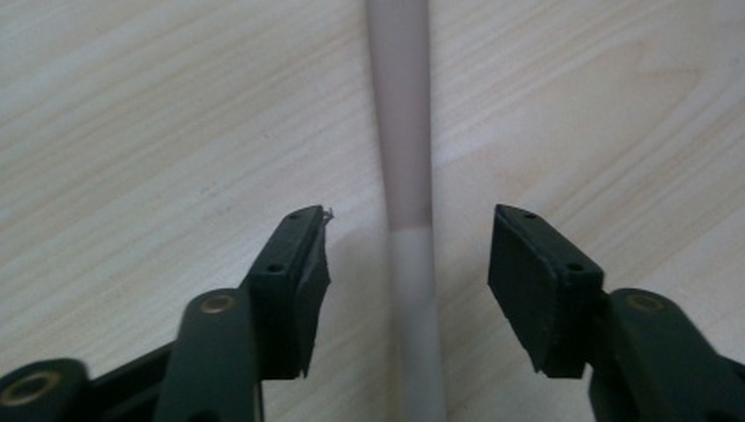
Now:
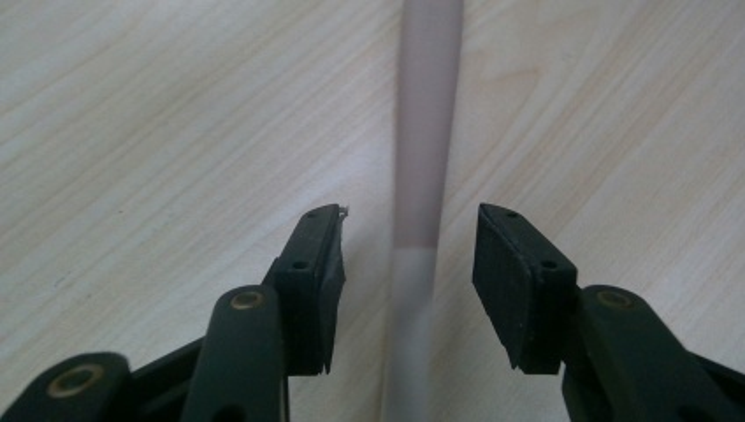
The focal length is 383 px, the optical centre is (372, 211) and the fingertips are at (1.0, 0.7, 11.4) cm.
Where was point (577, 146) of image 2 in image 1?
[728, 157]
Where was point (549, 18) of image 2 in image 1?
[722, 19]
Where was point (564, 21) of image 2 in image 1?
[739, 24]
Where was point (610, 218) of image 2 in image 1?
out of view
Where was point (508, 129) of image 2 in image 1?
[656, 126]
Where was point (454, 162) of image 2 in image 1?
[590, 151]
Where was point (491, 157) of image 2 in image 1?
[633, 151]
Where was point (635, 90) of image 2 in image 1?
out of view
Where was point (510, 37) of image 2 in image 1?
[675, 33]
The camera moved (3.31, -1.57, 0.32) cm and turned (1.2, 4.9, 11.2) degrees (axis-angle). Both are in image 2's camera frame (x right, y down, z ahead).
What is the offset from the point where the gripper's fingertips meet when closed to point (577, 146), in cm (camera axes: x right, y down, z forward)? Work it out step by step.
In image 1: (728, 157)
Lens distortion: small
Corrected for the turn = (728, 157) rotated by (-1.2, -4.9, -11.2) degrees = (655, 109)
Parallax in x = 655 - 577 = 78 px
Pixels from centre = 655 - 372 = 283 px
Depth = (focal length * move right - pixels from centre * move ahead) / parallax = (383 * 3.31 - 283 * 0.32) / 78 = (1267.73 - 90.56) / 78 = 1177.17 / 78 = 15.1 cm
Right of the camera = (x - centre x) * depth / focal length = (577 - 372) * 15.1 / 383 = 8.1 cm
Down from the camera = (y - centre y) * depth / focal length = (146 - 211) * 15.1 / 383 = -2.6 cm
From the fingertips = (right, down, depth) - fingertips = (8.1, -2.6, 15.1) - (1.0, 0.7, 11.4) = (7.1, -3.3, 3.7) cm
Between the fingers? no
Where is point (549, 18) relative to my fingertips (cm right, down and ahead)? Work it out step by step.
In image 1: (722, 19)
Lens distortion: small
Corrected for the turn = (722, 19) rotated by (-1.2, -4.9, -11.2) degrees = (624, -15)
Parallax in x = 624 - 549 = 75 px
Pixels from centre = 624 - 372 = 252 px
Depth = (focal length * move right - pixels from centre * move ahead) / parallax = (383 * 3.31 - 252 * 0.32) / 75 = (1267.73 - 80.64) / 75 = 1187.09 / 75 = 15.8 cm
Right of the camera = (x - centre x) * depth / focal length = (549 - 372) * 15.8 / 383 = 7.3 cm
Down from the camera = (y - centre y) * depth / focal length = (18 - 211) * 15.8 / 383 = -8.0 cm
From the fingertips = (right, down, depth) - fingertips = (7.3, -8.0, 15.8) - (1.0, 0.7, 11.4) = (6.3, -8.7, 4.4) cm
Between the fingers? no
